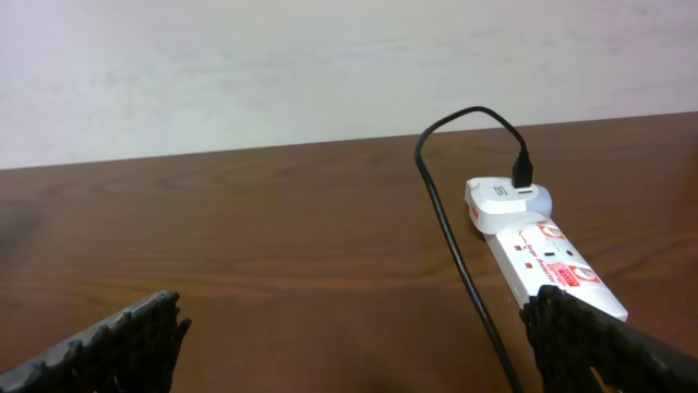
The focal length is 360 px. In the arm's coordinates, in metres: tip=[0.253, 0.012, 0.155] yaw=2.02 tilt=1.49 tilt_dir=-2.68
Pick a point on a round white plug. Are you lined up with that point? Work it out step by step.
Round white plug: at (507, 199)
Where the gripper would land if lowered straight down: below the picture
Error right in the picture ≈ 0.138 m
Error up in the picture ≈ 0.220 m
Picture right, in the arm's axes = (cos(yaw), sin(yaw)) = (cos(2.02), sin(2.02)) = (-0.434, 0.901)
Picture up, in the arm's axes = (-sin(yaw), cos(yaw)) = (-0.901, -0.434)
Move = error right * picture right + error up * picture up = 0.138 * (-0.434, 0.901) + 0.220 * (-0.901, -0.434) = (-0.258, 0.029) m
Target = tip + move = (0.253, 0.012) + (-0.258, 0.029) = (-0.005, 0.041) m
Length of the move = sqrt((-0.258)^2 + 0.029^2) = 0.260 m
Lined up (within 0.02 m)? 0.260 >= 0.02, so no
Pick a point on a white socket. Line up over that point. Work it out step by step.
White socket: at (551, 257)
Where the gripper would land if lowered straight down: below the picture
Error right in the picture ≈ 0.160 m
Error up in the picture ≈ 0.173 m
Picture right, in the arm's axes = (cos(yaw), sin(yaw)) = (cos(2.02), sin(2.02)) = (-0.434, 0.901)
Picture up, in the arm's axes = (-sin(yaw), cos(yaw)) = (-0.901, -0.434)
Move = error right * picture right + error up * picture up = 0.160 * (-0.434, 0.901) + 0.173 * (-0.901, -0.434) = (-0.225, 0.069) m
Target = tip + move = (0.253, 0.012) + (-0.225, 0.069) = (0.028, 0.081) m
Length of the move = sqrt((-0.225)^2 + 0.069^2) = 0.235 m
Lined up before the move (within 0.02 m)? 0.235 >= 0.02, so no
